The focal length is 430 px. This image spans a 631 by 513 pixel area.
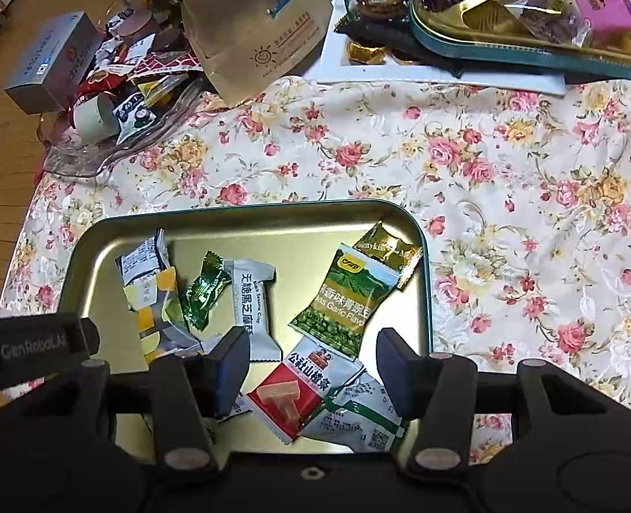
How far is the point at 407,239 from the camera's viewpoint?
1.012ft

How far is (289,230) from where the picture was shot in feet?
1.11

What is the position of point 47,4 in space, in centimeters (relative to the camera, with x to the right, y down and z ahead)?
(-116.7, -107.0, 134.0)

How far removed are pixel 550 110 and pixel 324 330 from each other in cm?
26.5

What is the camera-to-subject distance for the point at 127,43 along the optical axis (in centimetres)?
43.4

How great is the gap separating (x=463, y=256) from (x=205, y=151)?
0.24m

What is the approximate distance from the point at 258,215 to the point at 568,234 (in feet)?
0.79

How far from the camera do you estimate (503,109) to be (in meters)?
0.33

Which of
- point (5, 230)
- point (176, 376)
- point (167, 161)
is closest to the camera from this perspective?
point (176, 376)

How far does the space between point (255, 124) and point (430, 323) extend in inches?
8.87

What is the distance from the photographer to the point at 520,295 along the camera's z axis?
281mm

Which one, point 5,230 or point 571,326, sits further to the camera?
point 5,230

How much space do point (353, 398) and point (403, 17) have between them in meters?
0.34

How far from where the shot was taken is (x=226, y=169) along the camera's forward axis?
0.37 metres

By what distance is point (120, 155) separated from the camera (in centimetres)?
38.2

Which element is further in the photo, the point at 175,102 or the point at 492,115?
the point at 175,102

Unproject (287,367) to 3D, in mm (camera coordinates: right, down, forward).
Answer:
(-20, 78, 293)

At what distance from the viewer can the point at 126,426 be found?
306 mm

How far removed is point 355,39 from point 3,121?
4.154 ft

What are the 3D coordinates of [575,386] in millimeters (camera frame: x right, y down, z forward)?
(54, 28, 74)

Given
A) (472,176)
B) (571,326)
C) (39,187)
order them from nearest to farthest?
(571,326), (472,176), (39,187)

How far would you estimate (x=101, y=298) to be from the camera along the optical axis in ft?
1.17

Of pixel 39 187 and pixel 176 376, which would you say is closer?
pixel 176 376
